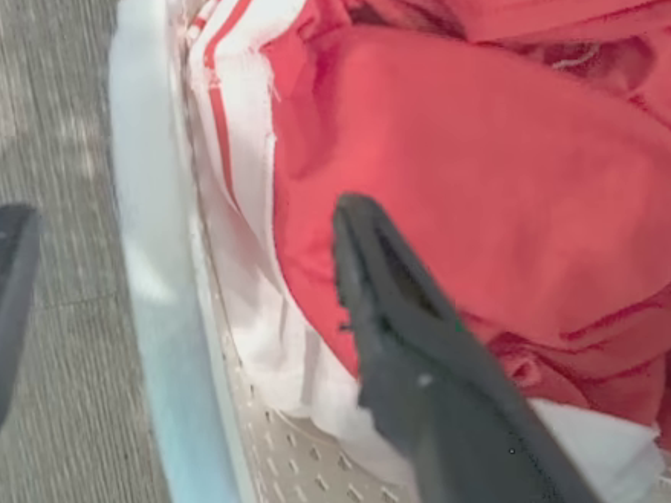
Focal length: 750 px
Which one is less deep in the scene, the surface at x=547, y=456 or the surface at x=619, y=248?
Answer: surface at x=547, y=456
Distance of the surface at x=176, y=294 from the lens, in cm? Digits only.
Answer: 12.3
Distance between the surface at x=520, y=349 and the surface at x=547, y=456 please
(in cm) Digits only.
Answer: 19.0
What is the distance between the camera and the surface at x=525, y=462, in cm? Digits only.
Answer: 7.2
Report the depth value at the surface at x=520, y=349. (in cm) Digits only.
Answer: 25.8
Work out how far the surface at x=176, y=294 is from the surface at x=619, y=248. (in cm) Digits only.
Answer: 17.3
